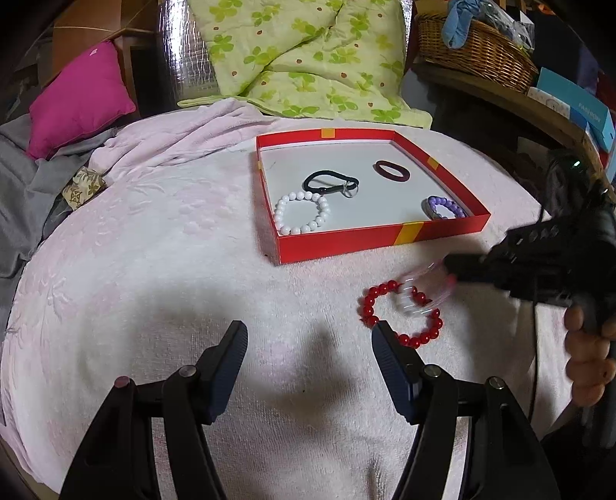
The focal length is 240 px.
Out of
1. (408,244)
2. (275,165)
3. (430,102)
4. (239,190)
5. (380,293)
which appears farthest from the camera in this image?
(430,102)

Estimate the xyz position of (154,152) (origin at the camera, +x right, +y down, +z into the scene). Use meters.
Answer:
(-0.333, -0.244, 0.395)

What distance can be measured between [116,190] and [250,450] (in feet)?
1.562

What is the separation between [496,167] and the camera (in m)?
0.462

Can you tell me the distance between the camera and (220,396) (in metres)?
0.072

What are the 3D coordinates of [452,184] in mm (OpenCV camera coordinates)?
(212, -117, 285)

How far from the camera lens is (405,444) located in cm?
11.2

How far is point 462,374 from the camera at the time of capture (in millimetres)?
139

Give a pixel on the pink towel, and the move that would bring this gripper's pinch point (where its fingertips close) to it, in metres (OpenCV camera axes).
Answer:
(154,269), offset (-0.151, -0.029, 0.069)

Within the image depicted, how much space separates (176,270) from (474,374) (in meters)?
0.276

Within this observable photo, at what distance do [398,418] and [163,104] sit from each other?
3.769ft

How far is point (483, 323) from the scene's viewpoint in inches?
6.51

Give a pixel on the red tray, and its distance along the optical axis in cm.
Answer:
[347, 240], 20.3 cm

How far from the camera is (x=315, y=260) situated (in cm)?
21.4

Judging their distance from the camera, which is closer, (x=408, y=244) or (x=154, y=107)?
(x=408, y=244)

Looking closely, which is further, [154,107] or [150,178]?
[154,107]

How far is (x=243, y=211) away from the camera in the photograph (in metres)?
0.262

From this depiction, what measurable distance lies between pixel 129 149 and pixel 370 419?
634mm

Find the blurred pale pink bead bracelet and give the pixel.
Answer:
[424,287]

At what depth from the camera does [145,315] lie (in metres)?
0.166
